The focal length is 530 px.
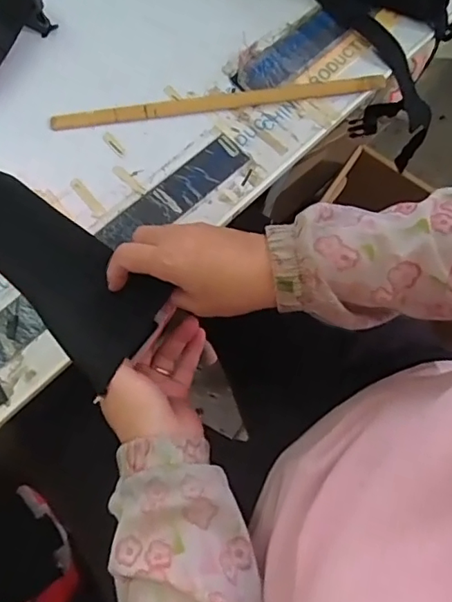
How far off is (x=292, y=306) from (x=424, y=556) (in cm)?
17.1

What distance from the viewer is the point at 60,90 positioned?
0.508m

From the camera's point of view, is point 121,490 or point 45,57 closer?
point 121,490

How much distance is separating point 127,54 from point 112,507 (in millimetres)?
424

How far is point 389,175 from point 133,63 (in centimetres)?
68.3

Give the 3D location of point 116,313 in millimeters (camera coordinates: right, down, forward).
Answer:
(-90, 8, 436)

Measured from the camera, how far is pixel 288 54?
1.729 feet

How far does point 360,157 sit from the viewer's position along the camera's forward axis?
1047mm

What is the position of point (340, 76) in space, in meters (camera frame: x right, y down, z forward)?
(0.121, -0.238, 0.537)

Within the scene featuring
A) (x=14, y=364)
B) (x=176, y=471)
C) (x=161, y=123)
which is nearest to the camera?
(x=176, y=471)

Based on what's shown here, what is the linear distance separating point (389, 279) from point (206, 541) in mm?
209

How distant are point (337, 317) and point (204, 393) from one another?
826mm

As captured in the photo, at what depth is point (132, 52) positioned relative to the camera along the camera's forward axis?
525 millimetres

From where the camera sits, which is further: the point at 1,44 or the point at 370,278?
the point at 1,44

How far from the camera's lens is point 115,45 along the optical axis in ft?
1.712

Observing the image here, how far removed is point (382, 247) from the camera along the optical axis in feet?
1.221

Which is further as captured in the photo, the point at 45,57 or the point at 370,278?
the point at 45,57

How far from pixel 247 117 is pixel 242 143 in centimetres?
3.1

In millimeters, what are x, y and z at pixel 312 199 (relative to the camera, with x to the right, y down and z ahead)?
(192, -231, 1180)

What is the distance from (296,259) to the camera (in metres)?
0.376

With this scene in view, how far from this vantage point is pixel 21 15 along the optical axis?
46.8 centimetres

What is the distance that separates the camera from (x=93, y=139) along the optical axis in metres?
0.493

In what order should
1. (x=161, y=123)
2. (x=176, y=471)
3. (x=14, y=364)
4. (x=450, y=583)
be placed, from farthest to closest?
(x=161, y=123)
(x=14, y=364)
(x=176, y=471)
(x=450, y=583)
